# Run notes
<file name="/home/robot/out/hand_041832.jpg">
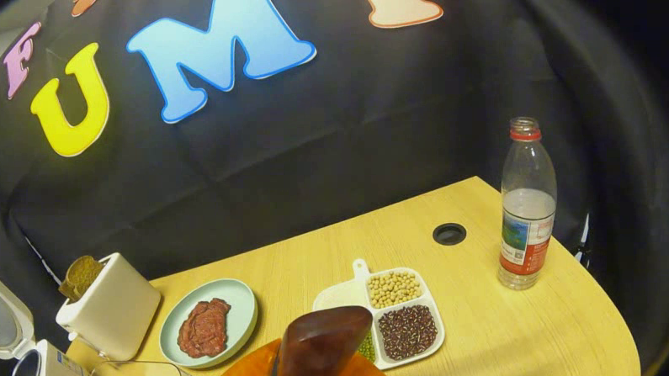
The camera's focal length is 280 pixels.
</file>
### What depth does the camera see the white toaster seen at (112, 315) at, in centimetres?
roughly 31.6 cm

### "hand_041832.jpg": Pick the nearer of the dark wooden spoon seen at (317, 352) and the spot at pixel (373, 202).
the dark wooden spoon seen at (317, 352)

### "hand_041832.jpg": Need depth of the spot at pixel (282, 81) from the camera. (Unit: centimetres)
roughly 47.5 cm

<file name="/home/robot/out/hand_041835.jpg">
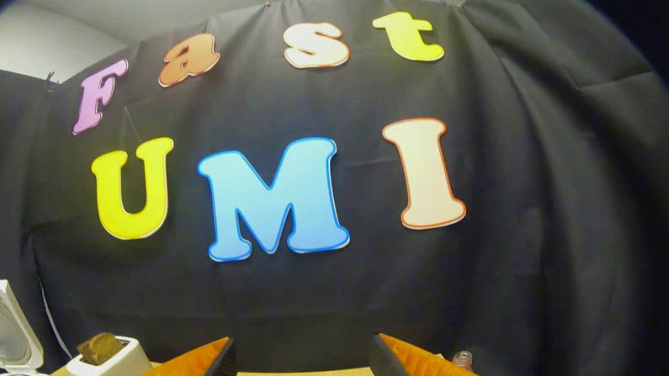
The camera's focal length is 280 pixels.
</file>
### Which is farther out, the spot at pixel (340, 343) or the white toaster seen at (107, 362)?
the spot at pixel (340, 343)

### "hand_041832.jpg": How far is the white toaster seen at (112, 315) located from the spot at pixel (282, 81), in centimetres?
roughly 60.1 cm

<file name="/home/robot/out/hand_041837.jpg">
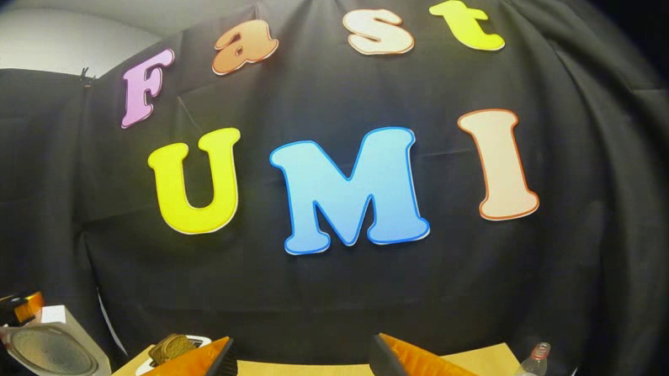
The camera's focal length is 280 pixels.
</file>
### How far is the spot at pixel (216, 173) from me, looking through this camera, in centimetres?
roughly 69.0 cm

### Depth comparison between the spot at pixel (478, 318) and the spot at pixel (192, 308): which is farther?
the spot at pixel (192, 308)

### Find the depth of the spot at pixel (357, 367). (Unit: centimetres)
roughly 53.9 cm

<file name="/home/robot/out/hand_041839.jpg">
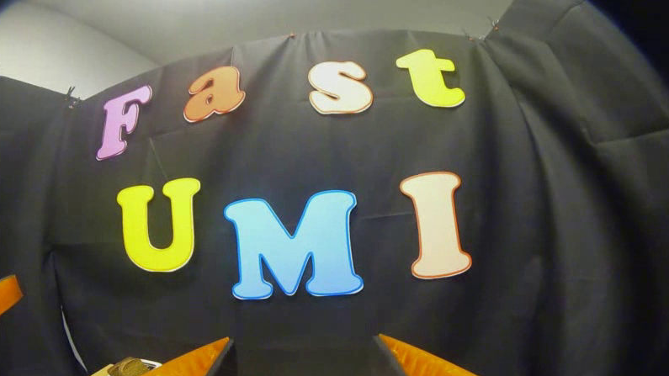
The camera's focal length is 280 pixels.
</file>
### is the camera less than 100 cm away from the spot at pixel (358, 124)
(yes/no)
yes

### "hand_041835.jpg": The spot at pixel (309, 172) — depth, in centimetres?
roughly 65.4 cm

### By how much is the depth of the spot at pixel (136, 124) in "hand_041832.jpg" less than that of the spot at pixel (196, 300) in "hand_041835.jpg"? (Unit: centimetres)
10.6 cm

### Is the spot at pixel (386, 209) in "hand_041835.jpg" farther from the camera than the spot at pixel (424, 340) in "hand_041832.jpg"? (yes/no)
yes

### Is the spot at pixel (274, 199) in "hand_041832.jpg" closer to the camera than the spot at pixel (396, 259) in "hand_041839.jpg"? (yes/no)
yes

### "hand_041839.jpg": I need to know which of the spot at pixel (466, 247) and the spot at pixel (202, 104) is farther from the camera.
the spot at pixel (202, 104)

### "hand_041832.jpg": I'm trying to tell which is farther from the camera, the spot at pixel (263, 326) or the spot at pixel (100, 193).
the spot at pixel (100, 193)

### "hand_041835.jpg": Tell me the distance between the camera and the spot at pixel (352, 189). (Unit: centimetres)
roughly 65.0 cm

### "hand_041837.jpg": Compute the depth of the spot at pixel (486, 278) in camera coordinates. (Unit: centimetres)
roughly 56.8 cm

